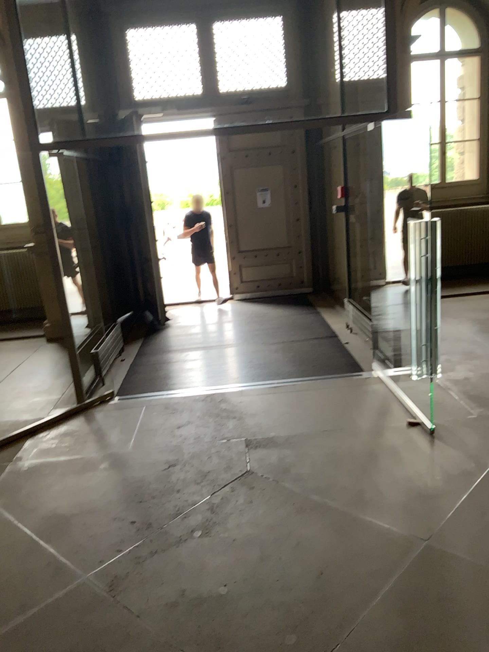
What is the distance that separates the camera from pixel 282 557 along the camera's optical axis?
2801 millimetres

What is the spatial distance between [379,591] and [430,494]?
0.88 metres

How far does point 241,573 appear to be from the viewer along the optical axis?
272 cm

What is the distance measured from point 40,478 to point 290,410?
6.58ft

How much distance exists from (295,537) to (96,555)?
1.08 metres

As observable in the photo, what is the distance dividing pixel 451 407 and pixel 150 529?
2587mm

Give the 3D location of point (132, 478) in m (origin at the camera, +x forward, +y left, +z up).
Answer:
(3.70, 0.77, -1.05)

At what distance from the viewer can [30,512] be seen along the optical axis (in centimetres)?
343

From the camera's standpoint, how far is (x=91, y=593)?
2.68 m

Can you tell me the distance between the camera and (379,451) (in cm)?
379

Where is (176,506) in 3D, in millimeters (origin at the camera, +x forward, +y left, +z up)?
(3332, 428, -1121)

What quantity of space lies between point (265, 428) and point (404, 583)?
73.9 inches

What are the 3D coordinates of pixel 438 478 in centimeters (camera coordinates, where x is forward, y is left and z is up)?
(338, -120, -96)

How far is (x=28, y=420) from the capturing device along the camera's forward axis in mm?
4703

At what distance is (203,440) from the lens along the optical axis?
4.16m

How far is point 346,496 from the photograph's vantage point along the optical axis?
3279 millimetres

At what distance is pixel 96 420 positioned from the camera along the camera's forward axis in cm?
471
